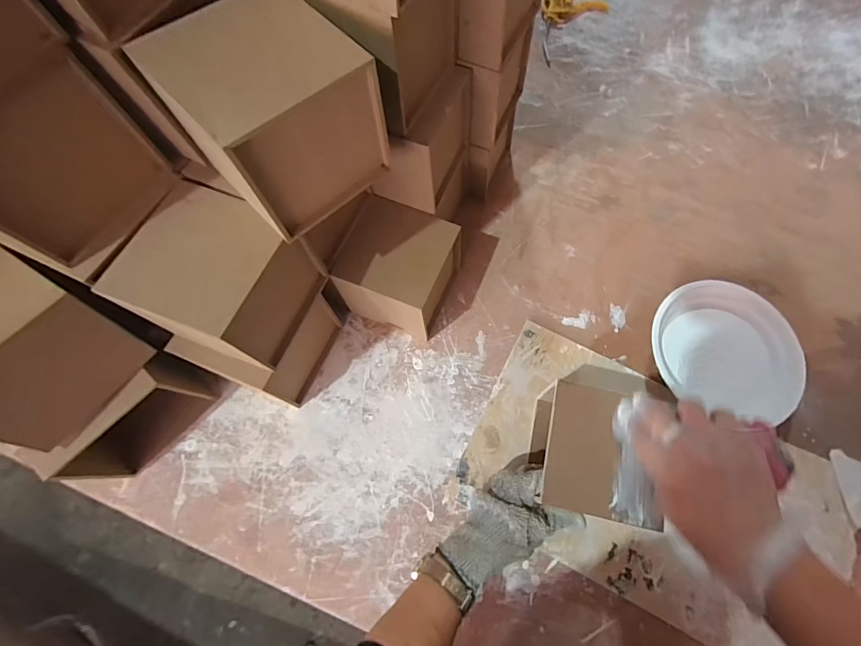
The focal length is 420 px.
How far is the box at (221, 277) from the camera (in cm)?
36.9
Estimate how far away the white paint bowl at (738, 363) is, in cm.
51.1
